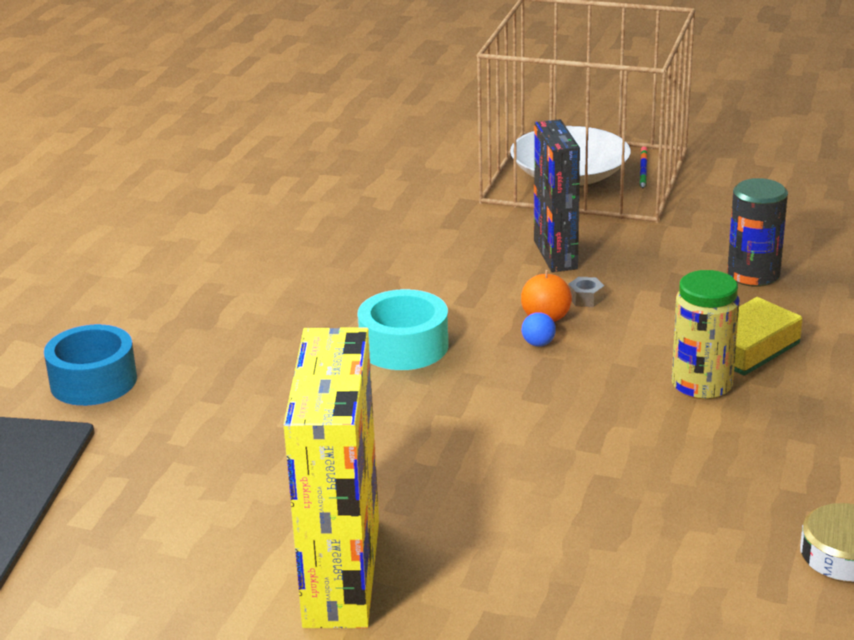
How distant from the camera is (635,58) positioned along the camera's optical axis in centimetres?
267.0

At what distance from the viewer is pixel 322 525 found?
1404mm

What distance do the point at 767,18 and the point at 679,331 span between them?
1.25 m

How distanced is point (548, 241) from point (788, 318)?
337 millimetres

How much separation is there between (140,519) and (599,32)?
148.9 cm

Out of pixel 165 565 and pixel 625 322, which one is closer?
pixel 165 565

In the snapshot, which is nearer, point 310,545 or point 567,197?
point 310,545

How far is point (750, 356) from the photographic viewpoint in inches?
71.00

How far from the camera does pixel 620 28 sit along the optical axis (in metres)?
2.80

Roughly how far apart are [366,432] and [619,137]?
0.98m

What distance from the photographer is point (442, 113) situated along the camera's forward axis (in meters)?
2.49

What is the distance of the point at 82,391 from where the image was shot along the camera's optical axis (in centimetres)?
179.1

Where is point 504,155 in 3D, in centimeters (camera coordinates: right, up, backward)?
(11.5, 24.3, -235.1)

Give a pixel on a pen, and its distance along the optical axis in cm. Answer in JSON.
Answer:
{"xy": [643, 167], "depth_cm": 227.8}

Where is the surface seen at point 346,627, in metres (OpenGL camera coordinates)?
(-0.074, -0.282, -1.462)

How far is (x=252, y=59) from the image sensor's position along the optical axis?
2.72 m

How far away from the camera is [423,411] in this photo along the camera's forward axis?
1770 mm
